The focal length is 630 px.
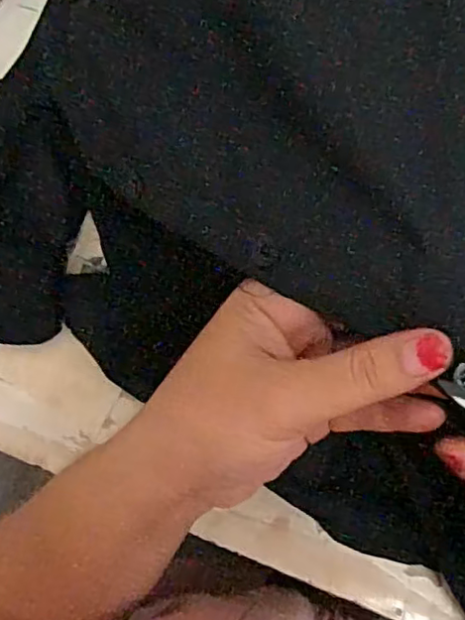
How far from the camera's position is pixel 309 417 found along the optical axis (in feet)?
0.652

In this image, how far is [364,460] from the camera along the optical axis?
0.318 meters

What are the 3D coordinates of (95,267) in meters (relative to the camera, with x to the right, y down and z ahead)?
(-0.080, -0.025, 0.372)

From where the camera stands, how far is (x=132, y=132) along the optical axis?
0.383 m

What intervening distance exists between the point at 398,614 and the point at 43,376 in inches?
8.82

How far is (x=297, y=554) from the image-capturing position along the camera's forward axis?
0.317m

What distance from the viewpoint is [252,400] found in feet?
0.656

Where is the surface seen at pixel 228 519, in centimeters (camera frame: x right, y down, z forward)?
(-0.2, 10.7, 32.1)

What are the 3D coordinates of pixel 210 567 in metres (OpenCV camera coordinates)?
(-0.011, 0.130, 0.317)

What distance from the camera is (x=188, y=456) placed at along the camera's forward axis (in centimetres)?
20.8

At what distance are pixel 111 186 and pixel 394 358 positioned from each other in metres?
0.232

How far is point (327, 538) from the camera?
1.046 feet

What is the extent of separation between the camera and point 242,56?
0.410 metres

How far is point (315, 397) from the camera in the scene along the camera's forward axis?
0.199m

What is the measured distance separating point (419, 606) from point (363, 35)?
34.7cm

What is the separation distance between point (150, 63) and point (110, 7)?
1.59 inches
